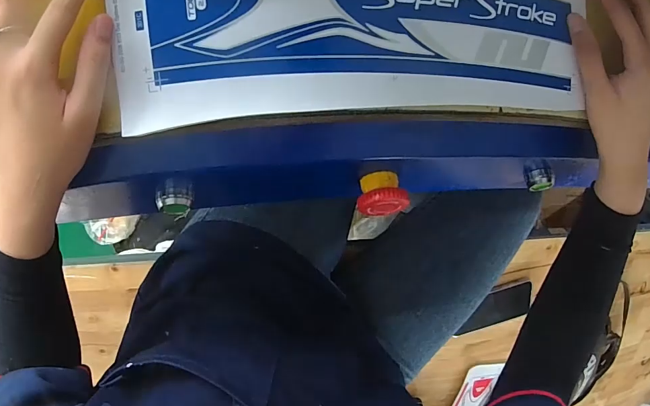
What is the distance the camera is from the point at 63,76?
18.4 centimetres

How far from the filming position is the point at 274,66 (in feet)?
0.716

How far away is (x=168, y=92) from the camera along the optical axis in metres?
0.213

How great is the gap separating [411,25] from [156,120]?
155mm

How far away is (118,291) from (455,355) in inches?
23.77

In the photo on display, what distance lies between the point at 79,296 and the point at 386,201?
1.646 ft

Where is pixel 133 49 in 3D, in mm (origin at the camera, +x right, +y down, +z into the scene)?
(-101, -88, 201)

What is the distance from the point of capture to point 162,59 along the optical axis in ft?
0.676

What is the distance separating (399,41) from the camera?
223mm

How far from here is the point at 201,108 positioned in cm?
21.8

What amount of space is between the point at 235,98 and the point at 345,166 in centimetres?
12.1

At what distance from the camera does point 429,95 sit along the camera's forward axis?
0.239 metres

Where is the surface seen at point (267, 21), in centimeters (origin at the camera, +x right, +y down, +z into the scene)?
(-2.7, -9.9, 20.8)

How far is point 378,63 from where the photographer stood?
0.743ft

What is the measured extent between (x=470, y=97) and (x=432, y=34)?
46 millimetres

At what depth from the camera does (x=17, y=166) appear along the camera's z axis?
0.178 meters

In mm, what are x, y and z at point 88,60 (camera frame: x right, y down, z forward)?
(-120, -79, 183)
